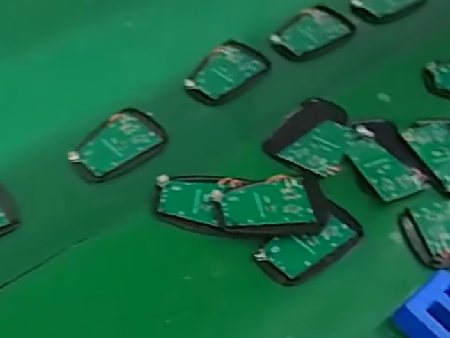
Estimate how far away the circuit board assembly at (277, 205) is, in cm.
49.1
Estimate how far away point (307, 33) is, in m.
0.625
